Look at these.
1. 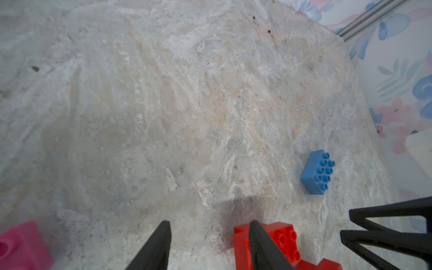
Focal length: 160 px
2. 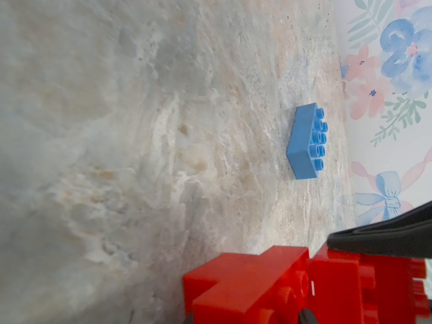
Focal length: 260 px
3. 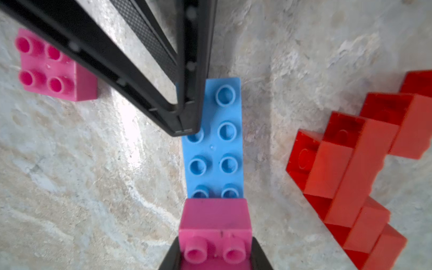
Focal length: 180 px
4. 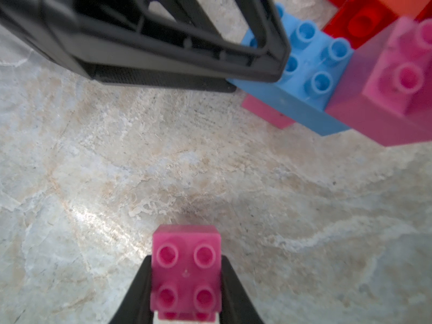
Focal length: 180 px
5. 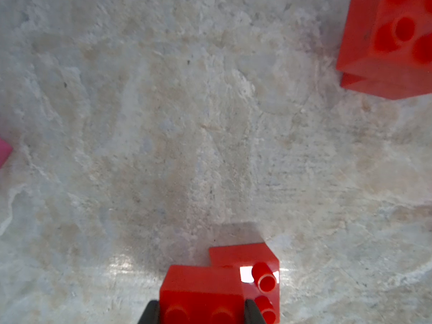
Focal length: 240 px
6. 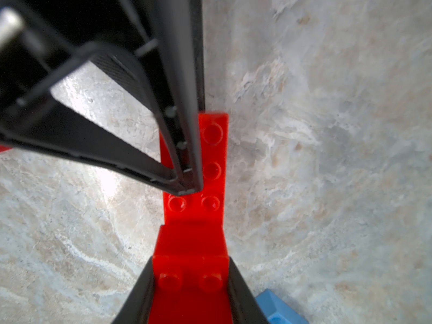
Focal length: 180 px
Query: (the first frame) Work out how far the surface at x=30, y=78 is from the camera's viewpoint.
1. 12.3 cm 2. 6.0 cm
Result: 1
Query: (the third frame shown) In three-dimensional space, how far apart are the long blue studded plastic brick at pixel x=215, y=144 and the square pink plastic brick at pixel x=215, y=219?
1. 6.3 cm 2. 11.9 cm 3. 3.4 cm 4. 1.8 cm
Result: 3
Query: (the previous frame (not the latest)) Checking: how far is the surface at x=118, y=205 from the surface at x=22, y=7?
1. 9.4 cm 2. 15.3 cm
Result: 1
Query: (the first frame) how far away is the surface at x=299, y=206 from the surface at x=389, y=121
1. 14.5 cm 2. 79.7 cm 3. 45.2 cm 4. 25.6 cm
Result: 3
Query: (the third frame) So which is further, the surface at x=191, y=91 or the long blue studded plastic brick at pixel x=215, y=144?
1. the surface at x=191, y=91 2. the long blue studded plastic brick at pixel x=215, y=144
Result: 2
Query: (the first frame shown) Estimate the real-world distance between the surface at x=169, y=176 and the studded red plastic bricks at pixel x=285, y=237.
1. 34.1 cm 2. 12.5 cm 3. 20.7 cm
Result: 2
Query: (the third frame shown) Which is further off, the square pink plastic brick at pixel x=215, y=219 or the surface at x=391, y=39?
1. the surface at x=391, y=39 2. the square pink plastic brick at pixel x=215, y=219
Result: 1
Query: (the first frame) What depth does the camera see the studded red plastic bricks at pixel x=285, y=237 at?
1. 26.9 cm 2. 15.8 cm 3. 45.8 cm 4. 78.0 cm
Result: 2
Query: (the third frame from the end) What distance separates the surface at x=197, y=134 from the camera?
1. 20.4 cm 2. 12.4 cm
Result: 2
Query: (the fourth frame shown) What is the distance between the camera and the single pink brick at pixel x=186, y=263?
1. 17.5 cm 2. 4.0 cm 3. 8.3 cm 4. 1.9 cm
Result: 3
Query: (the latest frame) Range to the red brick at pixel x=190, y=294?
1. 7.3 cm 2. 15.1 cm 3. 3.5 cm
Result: 1
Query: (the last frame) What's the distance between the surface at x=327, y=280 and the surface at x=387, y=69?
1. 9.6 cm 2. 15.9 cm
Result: 2
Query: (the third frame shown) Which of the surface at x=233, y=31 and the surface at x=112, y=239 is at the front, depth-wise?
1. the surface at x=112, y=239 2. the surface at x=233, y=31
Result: 2
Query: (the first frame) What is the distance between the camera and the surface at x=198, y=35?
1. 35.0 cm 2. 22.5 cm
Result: 2
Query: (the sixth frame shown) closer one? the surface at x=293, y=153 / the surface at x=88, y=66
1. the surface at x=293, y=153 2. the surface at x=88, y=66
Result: 2
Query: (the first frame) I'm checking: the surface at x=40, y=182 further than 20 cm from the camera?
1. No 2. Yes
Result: 1
